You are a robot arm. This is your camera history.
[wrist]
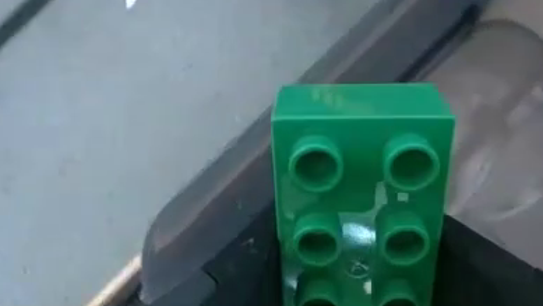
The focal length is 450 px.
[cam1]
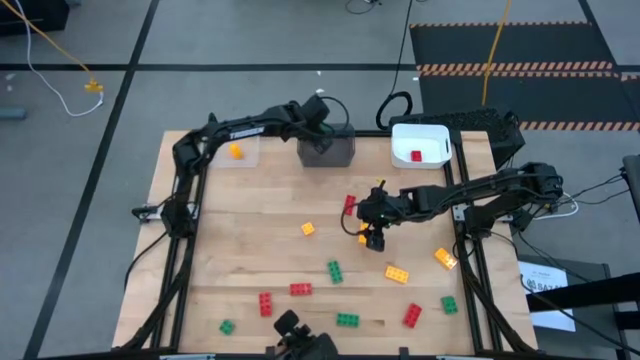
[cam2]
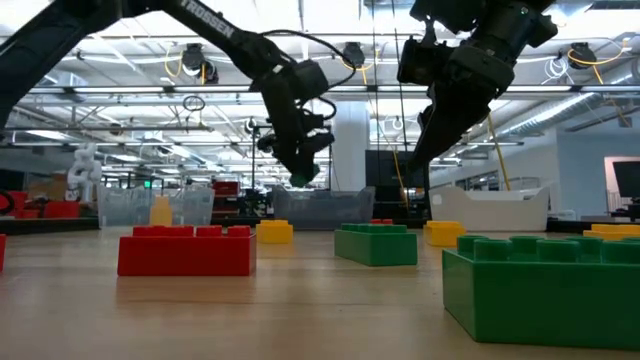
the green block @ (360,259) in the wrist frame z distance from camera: 3 inches.
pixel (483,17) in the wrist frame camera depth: 8 inches.
